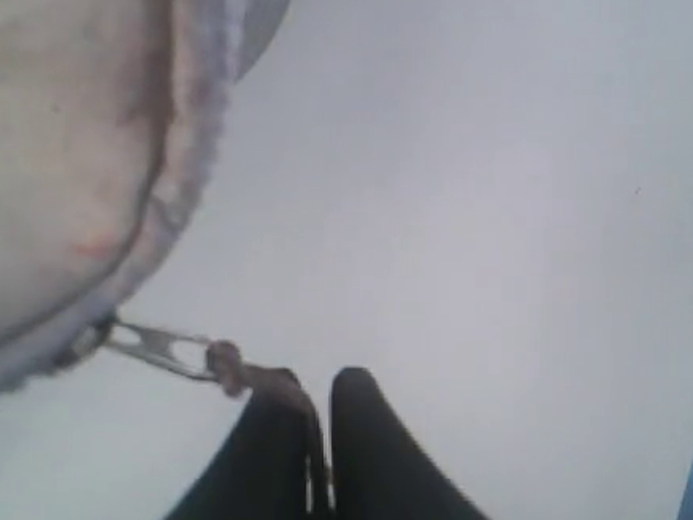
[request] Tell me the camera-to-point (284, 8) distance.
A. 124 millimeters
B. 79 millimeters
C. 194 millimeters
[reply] C
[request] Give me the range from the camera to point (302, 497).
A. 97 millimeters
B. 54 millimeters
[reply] A
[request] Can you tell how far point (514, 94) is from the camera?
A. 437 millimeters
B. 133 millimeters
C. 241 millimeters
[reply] C
